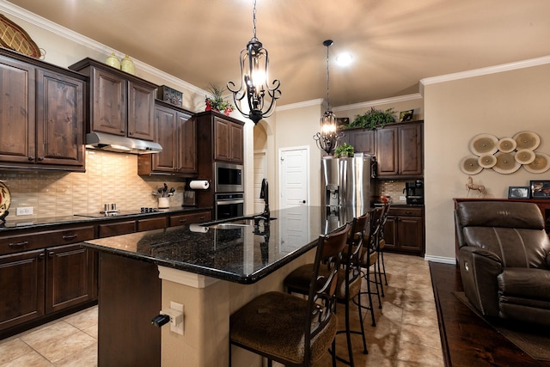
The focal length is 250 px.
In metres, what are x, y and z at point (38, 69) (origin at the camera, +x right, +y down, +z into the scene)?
(-2.25, -1.09, 2.42)

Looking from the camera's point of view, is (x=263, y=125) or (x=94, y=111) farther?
(x=263, y=125)

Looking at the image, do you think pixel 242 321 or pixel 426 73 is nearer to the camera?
pixel 242 321

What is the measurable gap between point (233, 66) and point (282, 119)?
2179 millimetres

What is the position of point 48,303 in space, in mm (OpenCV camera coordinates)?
(-2036, 1082, 2285)

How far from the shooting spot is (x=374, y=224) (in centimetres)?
230

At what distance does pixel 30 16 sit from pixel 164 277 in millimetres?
3265

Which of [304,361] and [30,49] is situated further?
[30,49]

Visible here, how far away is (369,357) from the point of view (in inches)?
72.6

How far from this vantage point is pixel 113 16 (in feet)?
8.71

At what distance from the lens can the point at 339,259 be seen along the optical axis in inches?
48.1

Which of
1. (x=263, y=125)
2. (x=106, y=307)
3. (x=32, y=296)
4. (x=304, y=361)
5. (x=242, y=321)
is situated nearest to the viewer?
(x=304, y=361)

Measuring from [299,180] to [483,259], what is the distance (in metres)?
3.74

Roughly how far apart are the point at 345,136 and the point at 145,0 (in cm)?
417

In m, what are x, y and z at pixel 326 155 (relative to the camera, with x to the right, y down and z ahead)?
(1.12, -0.60, 5.57)

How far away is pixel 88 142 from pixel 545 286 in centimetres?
439

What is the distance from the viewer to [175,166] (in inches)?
151

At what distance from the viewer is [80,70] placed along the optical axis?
9.27ft

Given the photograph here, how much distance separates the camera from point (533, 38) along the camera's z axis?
124 inches

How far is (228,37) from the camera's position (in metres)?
3.10

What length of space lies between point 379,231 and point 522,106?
326 cm

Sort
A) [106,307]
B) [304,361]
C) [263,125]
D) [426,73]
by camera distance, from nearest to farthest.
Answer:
[304,361] → [106,307] → [426,73] → [263,125]

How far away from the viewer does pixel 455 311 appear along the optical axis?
252cm
